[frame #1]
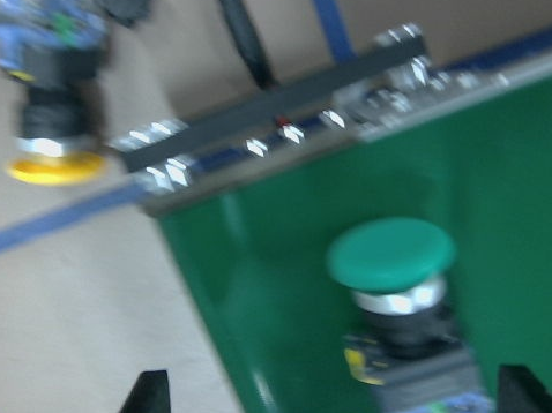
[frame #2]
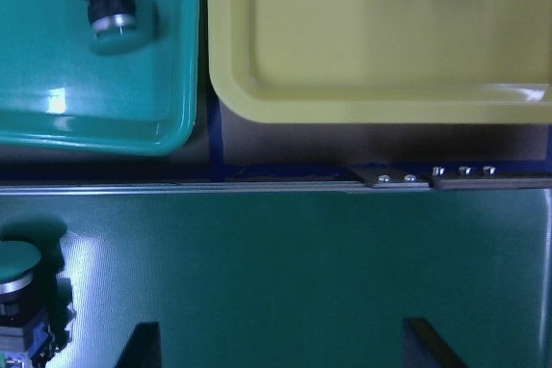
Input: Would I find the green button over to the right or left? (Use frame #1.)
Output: Right
